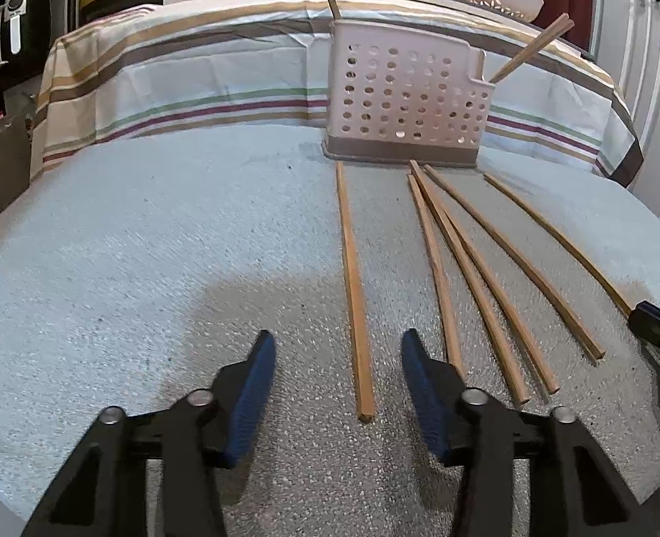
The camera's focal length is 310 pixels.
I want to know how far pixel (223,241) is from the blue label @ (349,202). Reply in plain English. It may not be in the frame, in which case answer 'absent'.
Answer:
absent
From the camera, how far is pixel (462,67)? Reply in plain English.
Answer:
Pixel (462,67) sits about 9.7 in away.
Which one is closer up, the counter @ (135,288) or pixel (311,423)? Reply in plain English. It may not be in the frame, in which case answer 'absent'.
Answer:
Pixel (311,423) is nearer the lens.
